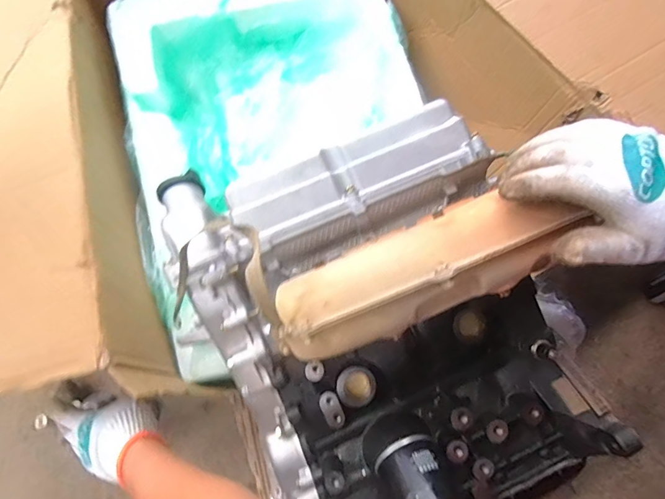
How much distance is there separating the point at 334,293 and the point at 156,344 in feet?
0.994

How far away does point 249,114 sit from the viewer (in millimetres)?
721

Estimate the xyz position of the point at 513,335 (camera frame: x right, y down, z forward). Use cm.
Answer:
(21.5, 10.2, 47.5)

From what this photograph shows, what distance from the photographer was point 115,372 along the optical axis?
415 millimetres

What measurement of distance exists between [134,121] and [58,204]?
23.6 cm

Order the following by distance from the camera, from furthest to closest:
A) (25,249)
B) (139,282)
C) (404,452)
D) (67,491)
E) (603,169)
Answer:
(67,491)
(139,282)
(25,249)
(404,452)
(603,169)

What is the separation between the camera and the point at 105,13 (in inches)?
27.58

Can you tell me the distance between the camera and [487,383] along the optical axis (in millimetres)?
472

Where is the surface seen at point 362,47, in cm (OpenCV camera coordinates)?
(5.6, -37.4, 74.4)

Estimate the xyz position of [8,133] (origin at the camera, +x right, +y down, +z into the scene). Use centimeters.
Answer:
(-41.8, -14.9, 51.7)

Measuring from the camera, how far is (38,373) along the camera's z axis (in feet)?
1.374

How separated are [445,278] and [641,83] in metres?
0.449

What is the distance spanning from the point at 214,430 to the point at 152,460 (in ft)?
0.998

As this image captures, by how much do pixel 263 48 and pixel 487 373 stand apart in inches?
26.94

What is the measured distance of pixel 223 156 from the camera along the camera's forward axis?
732 millimetres

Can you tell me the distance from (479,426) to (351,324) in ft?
0.731

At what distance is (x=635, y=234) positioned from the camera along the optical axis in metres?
0.301

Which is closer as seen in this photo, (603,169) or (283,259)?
(603,169)

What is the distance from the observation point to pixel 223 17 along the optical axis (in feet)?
2.397

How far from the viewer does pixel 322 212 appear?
0.447 m

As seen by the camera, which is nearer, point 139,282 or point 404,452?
point 404,452

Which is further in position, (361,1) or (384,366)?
(361,1)

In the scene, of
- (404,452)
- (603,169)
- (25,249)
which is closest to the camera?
(603,169)
